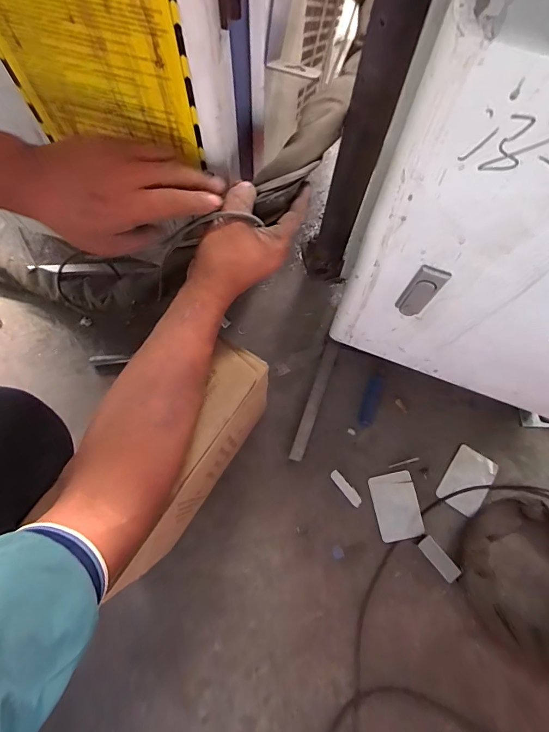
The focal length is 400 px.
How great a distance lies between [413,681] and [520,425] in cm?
43.2

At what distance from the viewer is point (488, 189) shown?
27.0 centimetres

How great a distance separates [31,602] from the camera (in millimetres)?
230

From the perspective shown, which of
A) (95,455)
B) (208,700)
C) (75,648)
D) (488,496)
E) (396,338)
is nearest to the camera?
(75,648)

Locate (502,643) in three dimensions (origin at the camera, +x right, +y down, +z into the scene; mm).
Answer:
(329, 401, 571)

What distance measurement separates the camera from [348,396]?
67.2 cm

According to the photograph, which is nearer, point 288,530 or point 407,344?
point 407,344

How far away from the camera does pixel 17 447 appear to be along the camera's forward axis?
1.197ft

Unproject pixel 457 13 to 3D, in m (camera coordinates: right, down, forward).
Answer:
(0.090, -0.174, 0.195)

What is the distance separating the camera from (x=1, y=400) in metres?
0.377

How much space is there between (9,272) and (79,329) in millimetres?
164

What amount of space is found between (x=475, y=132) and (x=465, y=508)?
56.9 cm

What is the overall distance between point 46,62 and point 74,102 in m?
0.035

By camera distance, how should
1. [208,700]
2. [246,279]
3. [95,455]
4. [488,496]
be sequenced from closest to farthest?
[95,455], [246,279], [208,700], [488,496]

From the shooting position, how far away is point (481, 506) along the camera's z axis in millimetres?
636

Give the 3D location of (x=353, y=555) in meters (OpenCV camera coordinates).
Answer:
(0.120, 0.289, 0.601)

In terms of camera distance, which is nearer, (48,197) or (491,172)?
(491,172)

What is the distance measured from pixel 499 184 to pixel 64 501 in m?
0.395

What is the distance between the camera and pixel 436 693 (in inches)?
21.84

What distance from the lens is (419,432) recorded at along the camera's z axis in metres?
0.670

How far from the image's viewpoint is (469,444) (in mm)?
670

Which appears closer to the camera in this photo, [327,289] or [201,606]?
[201,606]

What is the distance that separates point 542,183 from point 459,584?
0.574 meters
